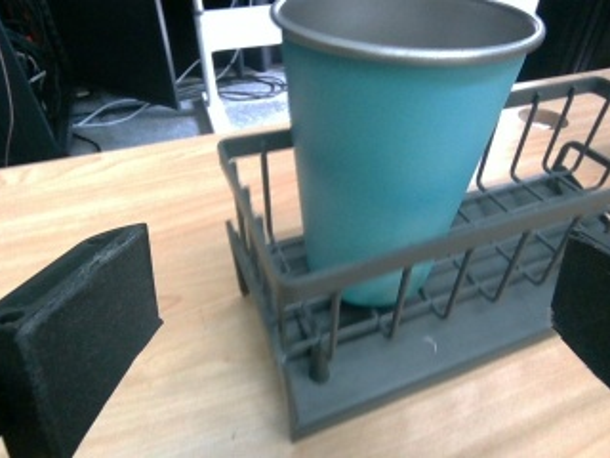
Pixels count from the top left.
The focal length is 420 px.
Operator: the camera and the spot at 557,145 more than 55 cm apart? (yes/no)
Robot: no
Operator: Which has the larger distance to the camera, the spot at 208,186 or the teal metal cup located at 393,163?
Robot: the spot at 208,186
Operator: Quick one: the spot at 403,178 or the spot at 393,426, which is farther out from the camera?
Robot: the spot at 393,426
Operator: Tell me which of the spot at 569,63 and the spot at 307,149 is more distant from the lens.
Robot: the spot at 569,63
Operator: How far apart are the teal metal cup located at 393,163 and the spot at 557,145 in real space, point to point, in cm?
Robot: approx. 33.5 cm
